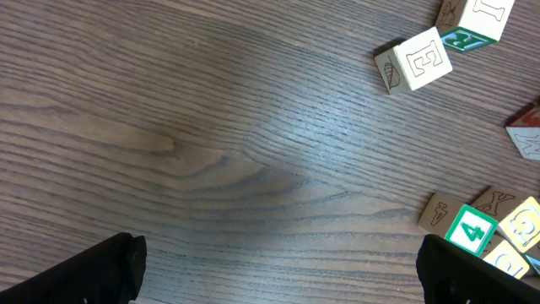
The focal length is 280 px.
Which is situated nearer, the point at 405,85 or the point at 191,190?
the point at 405,85

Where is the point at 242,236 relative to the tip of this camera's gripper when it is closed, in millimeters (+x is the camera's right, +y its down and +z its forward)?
(-20, 29, 110)

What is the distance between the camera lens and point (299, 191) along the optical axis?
0.205 m

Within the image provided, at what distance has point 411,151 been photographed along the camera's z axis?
20.8 cm

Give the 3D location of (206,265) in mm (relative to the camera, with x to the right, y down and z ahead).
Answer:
(-49, 85, 206)

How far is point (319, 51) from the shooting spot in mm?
197

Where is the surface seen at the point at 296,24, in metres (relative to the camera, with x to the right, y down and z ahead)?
(0.018, -0.091, 0.194)

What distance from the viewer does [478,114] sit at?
209 millimetres

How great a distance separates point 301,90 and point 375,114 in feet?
0.190

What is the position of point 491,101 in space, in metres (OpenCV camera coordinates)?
(0.170, -0.039, 0.209)

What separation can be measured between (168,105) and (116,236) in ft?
0.410

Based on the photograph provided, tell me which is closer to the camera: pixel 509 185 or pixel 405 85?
pixel 405 85

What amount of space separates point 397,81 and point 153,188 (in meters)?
0.186

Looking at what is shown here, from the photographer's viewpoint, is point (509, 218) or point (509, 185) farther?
point (509, 185)

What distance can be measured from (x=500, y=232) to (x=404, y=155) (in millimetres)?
81

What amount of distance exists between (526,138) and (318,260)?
0.178 meters

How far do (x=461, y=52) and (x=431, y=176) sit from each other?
0.315ft

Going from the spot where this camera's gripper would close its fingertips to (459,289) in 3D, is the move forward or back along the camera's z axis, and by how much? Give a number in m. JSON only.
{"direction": "back", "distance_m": 0.022}

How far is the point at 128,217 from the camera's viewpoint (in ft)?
0.651

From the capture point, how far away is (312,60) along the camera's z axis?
197mm

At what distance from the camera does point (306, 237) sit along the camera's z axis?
0.209m

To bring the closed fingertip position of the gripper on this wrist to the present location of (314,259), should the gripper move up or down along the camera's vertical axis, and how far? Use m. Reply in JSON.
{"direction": "down", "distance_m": 0.049}

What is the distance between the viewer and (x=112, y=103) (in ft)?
0.625

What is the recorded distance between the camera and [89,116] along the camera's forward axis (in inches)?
7.49

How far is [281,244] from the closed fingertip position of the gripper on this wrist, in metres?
0.119
